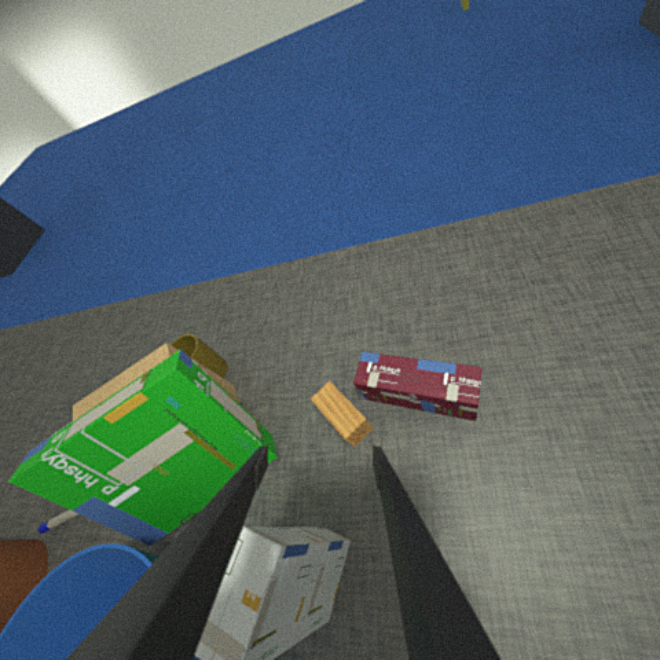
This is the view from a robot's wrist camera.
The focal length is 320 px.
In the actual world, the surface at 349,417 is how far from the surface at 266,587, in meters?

About 0.15 m

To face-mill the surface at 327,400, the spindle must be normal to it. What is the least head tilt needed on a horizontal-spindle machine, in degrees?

About 90 degrees

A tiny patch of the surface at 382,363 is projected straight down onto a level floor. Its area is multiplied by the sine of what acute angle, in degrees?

About 90 degrees

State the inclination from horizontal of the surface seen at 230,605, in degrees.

About 0 degrees

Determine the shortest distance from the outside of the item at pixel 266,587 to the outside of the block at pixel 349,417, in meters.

About 0.07 m

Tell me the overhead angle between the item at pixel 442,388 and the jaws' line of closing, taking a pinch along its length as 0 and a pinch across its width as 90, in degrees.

About 17 degrees

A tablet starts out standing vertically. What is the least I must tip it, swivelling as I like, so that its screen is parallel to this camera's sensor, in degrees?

About 53 degrees

